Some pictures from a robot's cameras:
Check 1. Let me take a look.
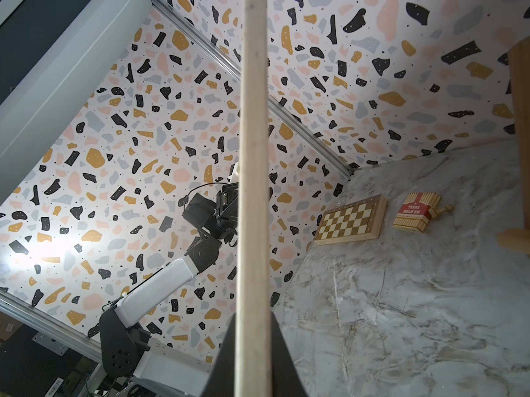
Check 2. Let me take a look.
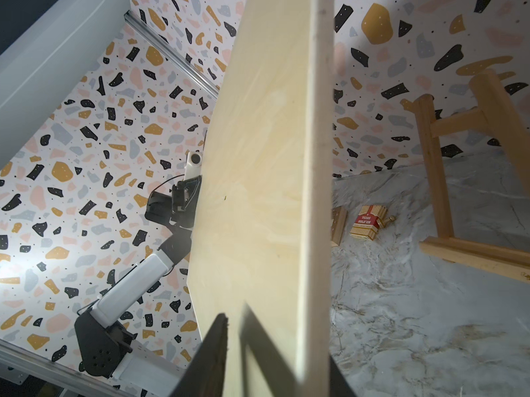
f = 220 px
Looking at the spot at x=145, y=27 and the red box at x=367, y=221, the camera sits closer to the red box at x=367, y=221.
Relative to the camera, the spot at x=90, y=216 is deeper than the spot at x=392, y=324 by 33.7 cm.
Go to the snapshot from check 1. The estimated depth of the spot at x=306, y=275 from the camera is 76.1 cm.
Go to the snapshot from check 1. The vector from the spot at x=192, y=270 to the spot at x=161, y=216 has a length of 36.8 cm.
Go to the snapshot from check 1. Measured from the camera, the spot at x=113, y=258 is 75.0 cm away.
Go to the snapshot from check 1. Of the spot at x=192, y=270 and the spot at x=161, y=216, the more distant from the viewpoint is the spot at x=161, y=216.
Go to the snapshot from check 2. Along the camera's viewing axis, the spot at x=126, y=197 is 79.4 cm out.
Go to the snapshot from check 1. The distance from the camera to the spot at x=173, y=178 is 80.9 cm.
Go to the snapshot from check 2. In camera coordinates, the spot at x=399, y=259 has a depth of 48.1 cm.
